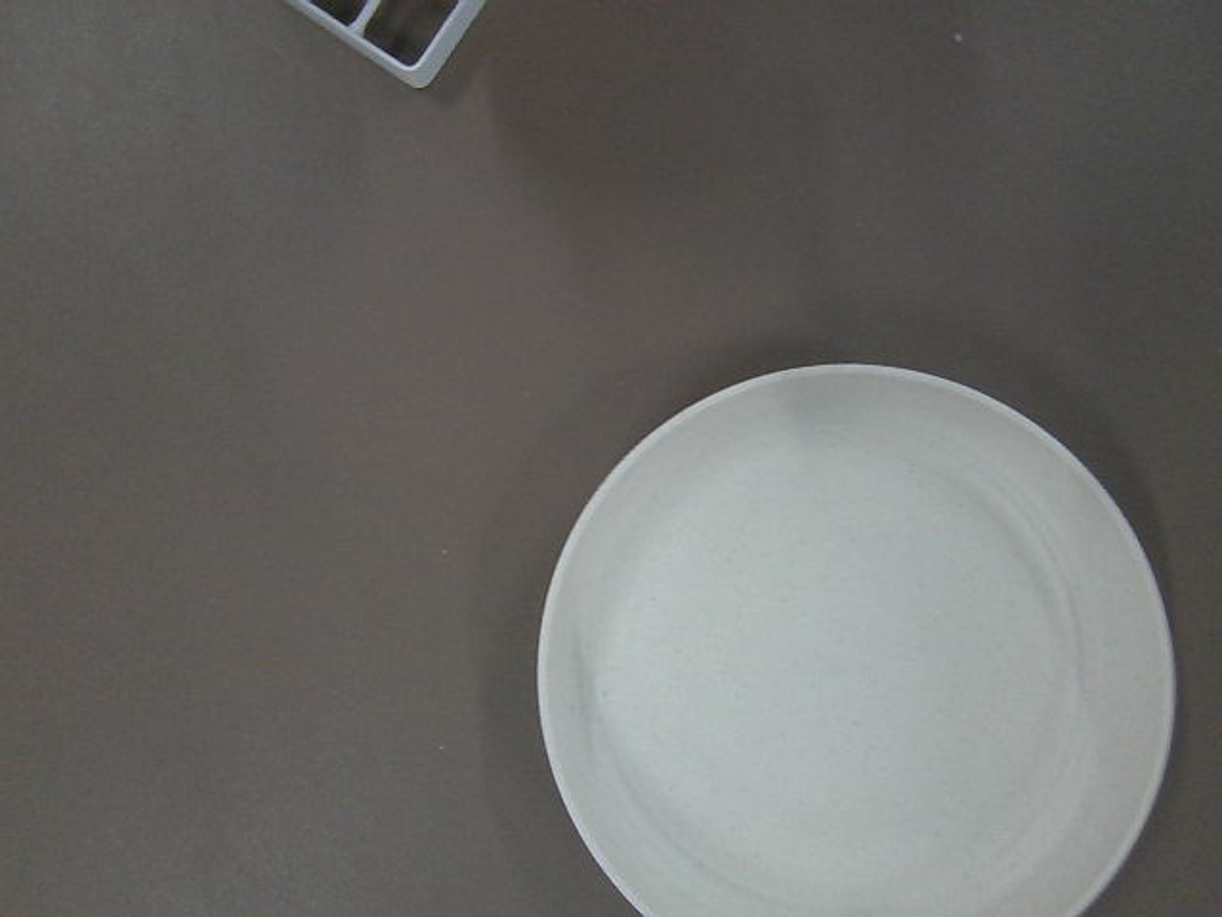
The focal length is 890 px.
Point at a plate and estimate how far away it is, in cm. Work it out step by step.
Location: (860, 669)
Opposite edges: (541, 640), (1169, 640)
Size in pixels = 1169 - 541 = 628 px
True size: about 20.1 cm
Distance from the camera = focal length * true size / size in pixels = 890 * 20.1 / 628 = 28.5 cm
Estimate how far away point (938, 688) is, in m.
0.30
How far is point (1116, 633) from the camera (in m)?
0.29
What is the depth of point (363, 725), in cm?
31.3
